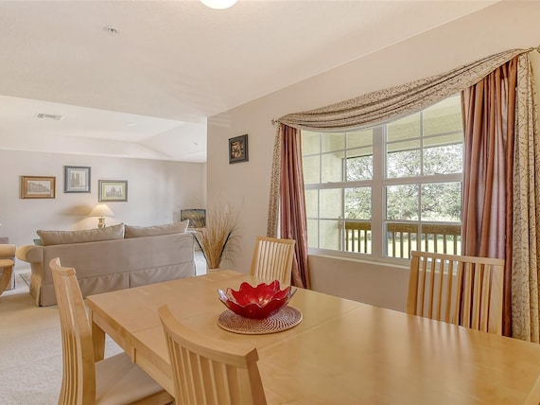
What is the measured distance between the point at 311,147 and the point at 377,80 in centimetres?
94

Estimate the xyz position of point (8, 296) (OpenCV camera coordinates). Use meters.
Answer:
(-3.27, 1.18, 4.25)

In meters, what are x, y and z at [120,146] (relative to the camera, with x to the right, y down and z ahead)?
(-3.23, -1.22, 7.33)

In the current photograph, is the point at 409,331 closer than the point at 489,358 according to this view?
No

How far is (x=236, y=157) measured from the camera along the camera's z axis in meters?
3.96

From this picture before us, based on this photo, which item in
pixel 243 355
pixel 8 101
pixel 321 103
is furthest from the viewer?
pixel 8 101

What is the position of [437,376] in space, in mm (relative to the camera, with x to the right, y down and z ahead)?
(462, 479, 927)

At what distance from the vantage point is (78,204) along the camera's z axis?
7004 mm

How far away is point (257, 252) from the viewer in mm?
2356

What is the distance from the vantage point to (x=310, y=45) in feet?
8.19

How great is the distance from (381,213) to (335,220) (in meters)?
0.53

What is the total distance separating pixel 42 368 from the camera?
245cm

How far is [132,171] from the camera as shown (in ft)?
25.2

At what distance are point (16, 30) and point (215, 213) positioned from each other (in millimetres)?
2638

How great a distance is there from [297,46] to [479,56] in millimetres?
1199

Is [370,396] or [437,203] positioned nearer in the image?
[370,396]

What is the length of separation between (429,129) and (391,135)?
302 millimetres

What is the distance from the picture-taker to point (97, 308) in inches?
62.4

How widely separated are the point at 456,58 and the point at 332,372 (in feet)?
6.89

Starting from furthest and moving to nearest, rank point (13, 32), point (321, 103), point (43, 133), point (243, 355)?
point (43, 133)
point (321, 103)
point (13, 32)
point (243, 355)

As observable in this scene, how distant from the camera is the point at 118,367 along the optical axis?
59.9 inches

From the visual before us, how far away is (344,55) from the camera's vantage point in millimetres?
2658

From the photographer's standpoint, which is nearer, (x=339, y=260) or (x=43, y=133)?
(x=339, y=260)
